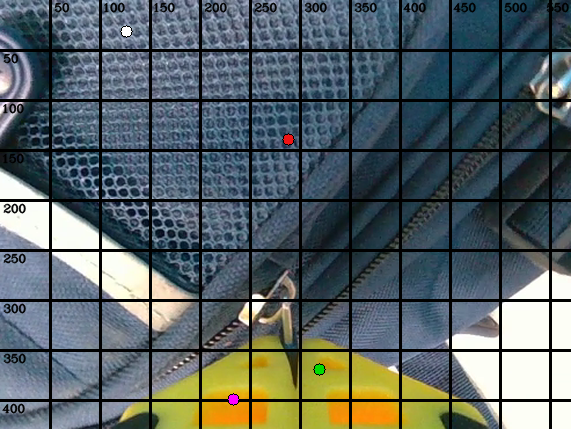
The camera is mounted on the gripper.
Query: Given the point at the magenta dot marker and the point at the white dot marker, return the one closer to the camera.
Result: the point at the magenta dot marker
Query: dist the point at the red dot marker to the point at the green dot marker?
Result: 4.7 cm
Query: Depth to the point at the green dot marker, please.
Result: 7.8 cm
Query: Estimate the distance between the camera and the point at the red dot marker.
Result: 9.7 cm
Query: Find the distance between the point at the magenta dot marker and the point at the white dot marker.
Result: 7.6 cm
